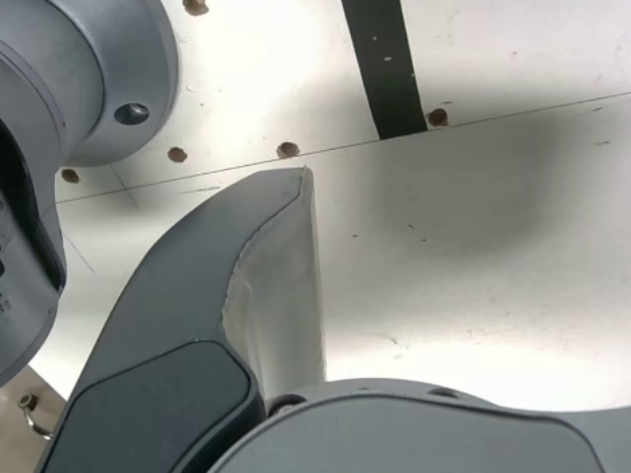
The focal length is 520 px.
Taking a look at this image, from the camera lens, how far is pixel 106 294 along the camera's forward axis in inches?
12.12

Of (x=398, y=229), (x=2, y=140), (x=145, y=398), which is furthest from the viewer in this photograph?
(x=398, y=229)

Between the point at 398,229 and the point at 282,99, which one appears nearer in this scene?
the point at 282,99

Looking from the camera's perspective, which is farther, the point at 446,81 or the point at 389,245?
the point at 389,245

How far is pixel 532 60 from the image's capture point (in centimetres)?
19.1

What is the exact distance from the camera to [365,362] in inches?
12.99

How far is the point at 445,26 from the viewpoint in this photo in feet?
0.61

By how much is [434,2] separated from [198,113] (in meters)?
0.10

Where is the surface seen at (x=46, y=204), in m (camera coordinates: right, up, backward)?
(-0.084, 0.010, -0.160)

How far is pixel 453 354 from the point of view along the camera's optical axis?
316 millimetres

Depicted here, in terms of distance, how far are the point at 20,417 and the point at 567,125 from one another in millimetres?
2158

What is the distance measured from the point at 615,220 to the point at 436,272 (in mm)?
85

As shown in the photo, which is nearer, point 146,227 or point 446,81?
point 446,81

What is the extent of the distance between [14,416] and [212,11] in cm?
212.1

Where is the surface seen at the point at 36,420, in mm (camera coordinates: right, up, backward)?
(-1028, -677, -1915)

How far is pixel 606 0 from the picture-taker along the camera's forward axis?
0.573 ft

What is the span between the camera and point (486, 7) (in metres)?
0.18

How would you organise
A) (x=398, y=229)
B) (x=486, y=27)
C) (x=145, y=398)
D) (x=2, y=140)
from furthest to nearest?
(x=398, y=229), (x=486, y=27), (x=2, y=140), (x=145, y=398)

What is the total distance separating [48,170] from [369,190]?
0.437 ft

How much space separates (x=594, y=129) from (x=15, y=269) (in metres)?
0.21

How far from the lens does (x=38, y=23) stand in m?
0.16

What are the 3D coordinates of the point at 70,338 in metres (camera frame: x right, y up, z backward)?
(-0.163, -0.068, -0.345)

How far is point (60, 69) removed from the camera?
0.17 m
